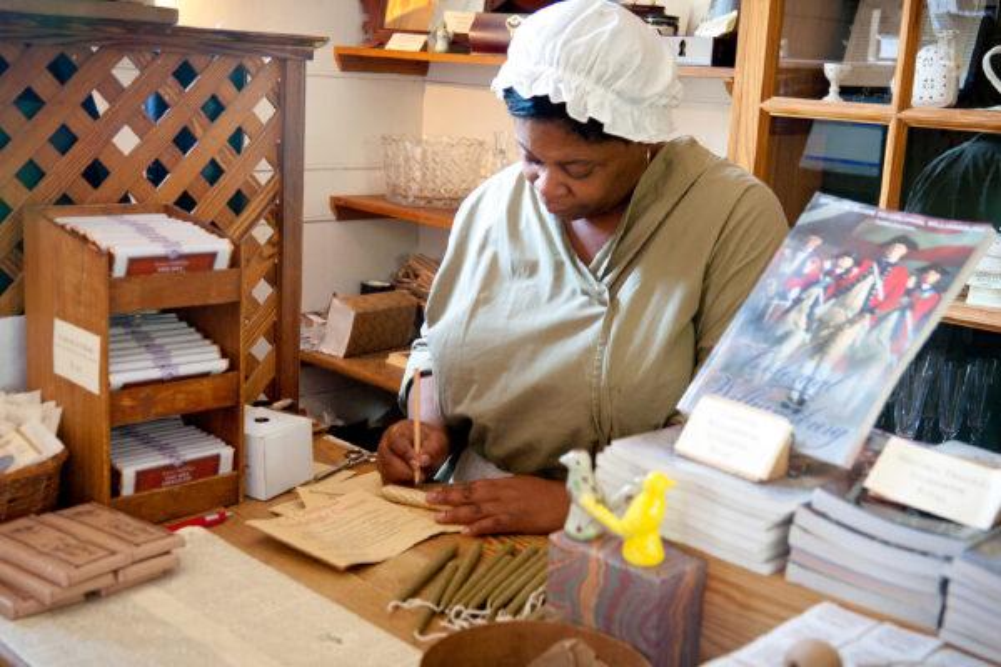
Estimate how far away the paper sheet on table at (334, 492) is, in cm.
182.4
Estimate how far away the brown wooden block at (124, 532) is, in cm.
154.1
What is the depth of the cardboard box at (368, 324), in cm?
360.7
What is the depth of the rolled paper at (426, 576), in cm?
151.6
